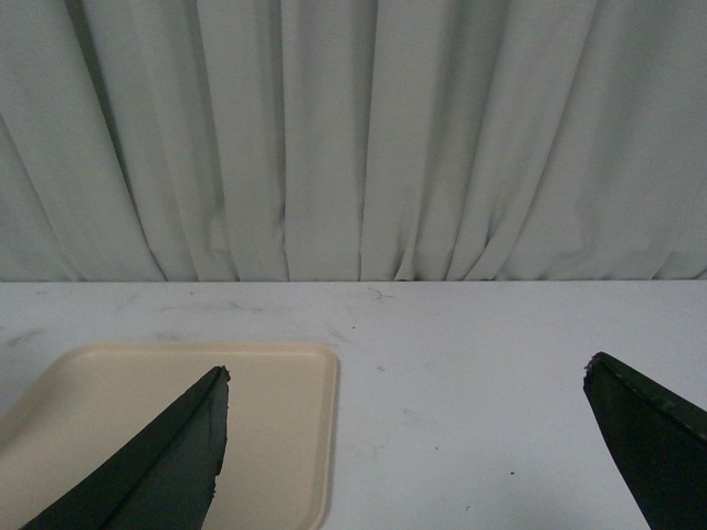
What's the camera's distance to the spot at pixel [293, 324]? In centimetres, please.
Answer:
53.4 centimetres
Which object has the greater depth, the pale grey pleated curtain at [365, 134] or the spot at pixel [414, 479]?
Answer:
The pale grey pleated curtain at [365, 134]
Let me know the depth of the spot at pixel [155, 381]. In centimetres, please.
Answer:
45.3 centimetres
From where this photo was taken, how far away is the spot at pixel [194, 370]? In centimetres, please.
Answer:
46.7 centimetres
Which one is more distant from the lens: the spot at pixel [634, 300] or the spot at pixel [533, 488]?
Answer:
The spot at pixel [634, 300]
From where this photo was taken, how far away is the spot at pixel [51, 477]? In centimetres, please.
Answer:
35.6 centimetres
